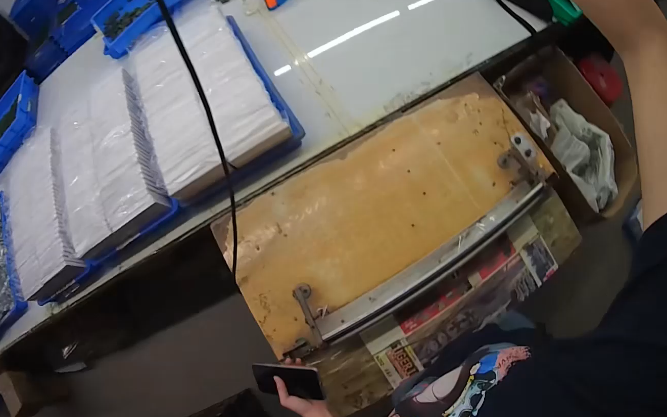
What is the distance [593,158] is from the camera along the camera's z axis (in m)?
0.960

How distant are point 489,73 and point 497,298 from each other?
676 mm

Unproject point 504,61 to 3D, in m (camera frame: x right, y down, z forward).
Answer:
(0.579, -0.472, 0.854)

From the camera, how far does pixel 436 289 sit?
29.41 inches

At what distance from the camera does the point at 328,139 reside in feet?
2.659

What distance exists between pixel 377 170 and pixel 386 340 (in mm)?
430

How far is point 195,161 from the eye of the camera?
642mm

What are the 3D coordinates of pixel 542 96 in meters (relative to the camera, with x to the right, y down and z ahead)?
(0.938, -0.467, 1.109)

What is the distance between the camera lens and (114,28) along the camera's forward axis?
974 mm

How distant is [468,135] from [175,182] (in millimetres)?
766

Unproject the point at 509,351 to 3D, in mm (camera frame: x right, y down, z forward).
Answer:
(161, 138, 238)

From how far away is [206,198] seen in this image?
752 mm

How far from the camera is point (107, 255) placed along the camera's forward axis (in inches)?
28.63

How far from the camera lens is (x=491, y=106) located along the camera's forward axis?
815mm

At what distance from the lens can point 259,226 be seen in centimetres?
78.9

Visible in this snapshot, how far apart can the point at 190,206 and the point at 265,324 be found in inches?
13.83
